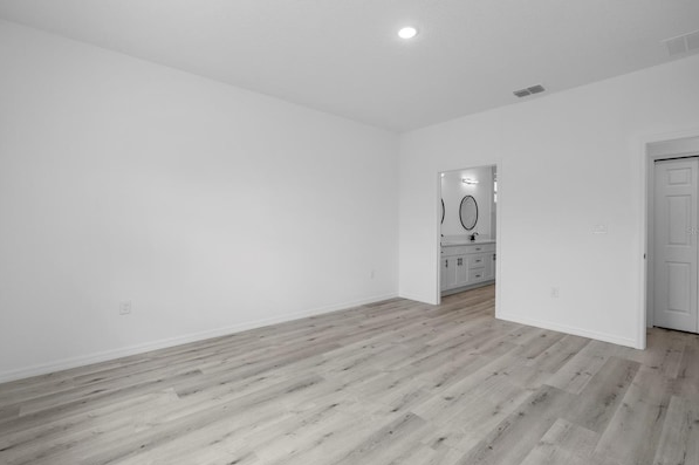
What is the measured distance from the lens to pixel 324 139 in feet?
15.8

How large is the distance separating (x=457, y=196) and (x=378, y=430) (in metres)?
5.83

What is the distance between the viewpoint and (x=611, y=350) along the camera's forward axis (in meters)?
3.36

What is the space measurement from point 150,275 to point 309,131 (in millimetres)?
2591

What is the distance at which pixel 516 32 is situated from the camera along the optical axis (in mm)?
2731

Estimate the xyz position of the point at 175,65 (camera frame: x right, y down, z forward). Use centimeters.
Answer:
(-172, -165, 339)

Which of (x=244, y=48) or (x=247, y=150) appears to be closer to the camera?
(x=244, y=48)

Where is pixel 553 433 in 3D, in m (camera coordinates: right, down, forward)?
(1.21, 1.19, 2.03)

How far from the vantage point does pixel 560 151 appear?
13.0 feet

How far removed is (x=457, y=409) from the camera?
2.30m

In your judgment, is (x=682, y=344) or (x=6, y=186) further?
(x=682, y=344)

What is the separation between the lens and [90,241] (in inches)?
120

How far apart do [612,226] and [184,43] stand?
179 inches

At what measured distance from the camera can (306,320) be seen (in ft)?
14.6

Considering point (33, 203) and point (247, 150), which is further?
point (247, 150)

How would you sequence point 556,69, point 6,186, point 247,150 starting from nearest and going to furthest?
point 6,186
point 556,69
point 247,150

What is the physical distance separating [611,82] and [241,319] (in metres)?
4.79

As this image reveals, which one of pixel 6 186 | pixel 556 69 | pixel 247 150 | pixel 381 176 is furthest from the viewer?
pixel 381 176

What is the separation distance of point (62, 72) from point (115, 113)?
0.45m

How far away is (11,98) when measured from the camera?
2.71m

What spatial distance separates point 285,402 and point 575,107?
422cm

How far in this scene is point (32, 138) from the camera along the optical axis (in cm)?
279

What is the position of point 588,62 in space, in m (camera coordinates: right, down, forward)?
(2.28, -1.62, 3.23)
